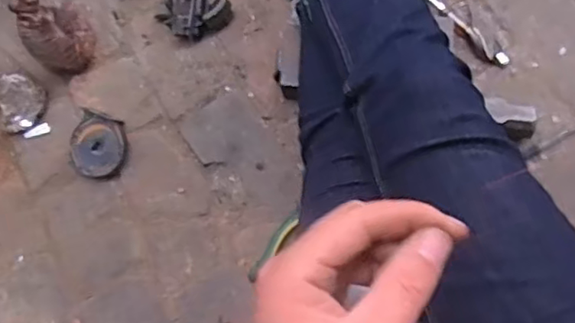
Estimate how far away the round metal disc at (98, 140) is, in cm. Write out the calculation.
Opposite edges: (96, 111), (96, 179)
True span ≈ 9.9 cm
Span in the image = 179 - 111 = 68 px
Focal length ≈ 610 px
Distance from the camera = focal length × true span / span in the image = 610 × 9.9 / 68 = 88.8 cm
